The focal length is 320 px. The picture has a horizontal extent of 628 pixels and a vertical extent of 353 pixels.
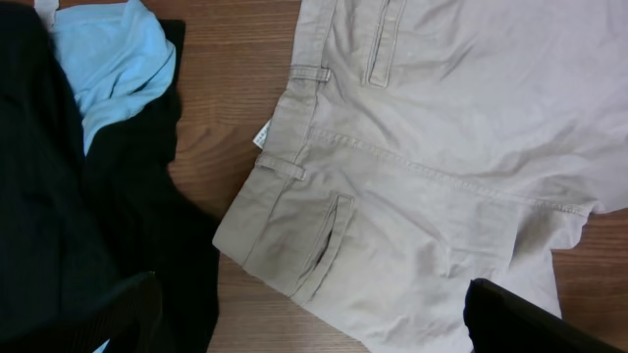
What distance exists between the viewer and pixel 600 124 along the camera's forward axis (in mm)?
359

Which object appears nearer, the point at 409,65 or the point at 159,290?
the point at 159,290

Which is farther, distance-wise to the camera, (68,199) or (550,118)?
(550,118)

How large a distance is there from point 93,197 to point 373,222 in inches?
11.19

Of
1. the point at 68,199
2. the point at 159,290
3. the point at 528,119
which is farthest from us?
the point at 528,119

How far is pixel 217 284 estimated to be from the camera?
368 mm

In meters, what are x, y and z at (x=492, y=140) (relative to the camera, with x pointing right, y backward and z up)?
(0.185, -0.332, 0.039)

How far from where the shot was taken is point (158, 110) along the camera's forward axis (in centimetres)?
32.9

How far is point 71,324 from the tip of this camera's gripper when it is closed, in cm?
5.8

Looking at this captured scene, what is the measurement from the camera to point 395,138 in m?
0.341

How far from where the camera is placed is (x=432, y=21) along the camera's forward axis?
349 mm

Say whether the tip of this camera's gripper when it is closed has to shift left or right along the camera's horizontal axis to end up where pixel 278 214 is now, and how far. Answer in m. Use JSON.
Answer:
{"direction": "left", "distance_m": 0.038}

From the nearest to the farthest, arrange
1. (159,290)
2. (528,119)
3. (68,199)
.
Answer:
(159,290) → (68,199) → (528,119)

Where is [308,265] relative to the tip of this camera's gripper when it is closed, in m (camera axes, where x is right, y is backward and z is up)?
(-0.006, -0.230, -0.056)

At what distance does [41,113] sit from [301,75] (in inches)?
9.87

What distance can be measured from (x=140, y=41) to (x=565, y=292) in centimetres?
55.0

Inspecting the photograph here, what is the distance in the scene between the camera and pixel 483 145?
0.332 m

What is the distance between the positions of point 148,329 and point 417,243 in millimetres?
288

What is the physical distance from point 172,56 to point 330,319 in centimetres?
31.7

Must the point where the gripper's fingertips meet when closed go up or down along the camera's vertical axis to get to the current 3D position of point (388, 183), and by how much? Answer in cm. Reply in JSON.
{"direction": "up", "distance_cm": 2.7}

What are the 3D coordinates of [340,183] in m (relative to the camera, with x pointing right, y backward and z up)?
(0.027, -0.336, -0.006)

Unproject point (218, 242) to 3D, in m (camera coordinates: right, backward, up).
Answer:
(-0.098, -0.319, -0.065)

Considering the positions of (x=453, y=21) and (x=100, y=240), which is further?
(x=453, y=21)

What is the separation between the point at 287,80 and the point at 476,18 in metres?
0.220

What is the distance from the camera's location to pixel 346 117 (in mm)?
346

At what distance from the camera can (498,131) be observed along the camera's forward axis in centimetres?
33.4

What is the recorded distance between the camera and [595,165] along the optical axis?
1.157ft
